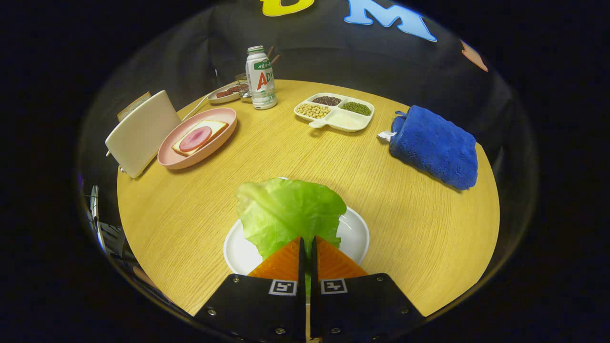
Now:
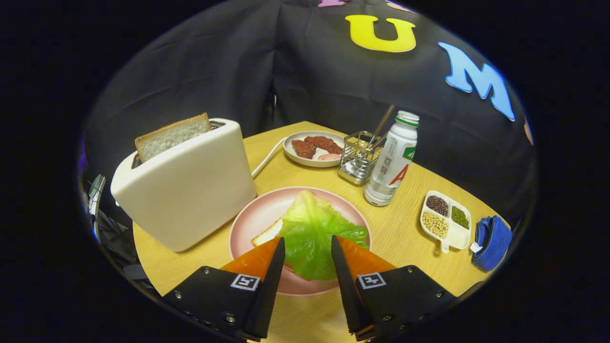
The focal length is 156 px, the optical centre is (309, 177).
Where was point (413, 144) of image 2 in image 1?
[259, 60]
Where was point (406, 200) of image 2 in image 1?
[293, 102]
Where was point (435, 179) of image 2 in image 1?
[342, 91]
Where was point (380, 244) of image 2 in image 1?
[253, 133]
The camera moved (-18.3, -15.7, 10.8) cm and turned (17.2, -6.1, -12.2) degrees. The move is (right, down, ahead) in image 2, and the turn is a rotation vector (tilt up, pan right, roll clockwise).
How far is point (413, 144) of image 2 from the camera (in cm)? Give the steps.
In image 1: (259, 60)
Lens distortion: too large to triangulate
Depth by eye ≈ 19.9 cm
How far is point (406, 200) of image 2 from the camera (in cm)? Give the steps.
In image 1: (293, 102)
Lens distortion: too large to triangulate
Depth by eye ≈ 30.5 cm
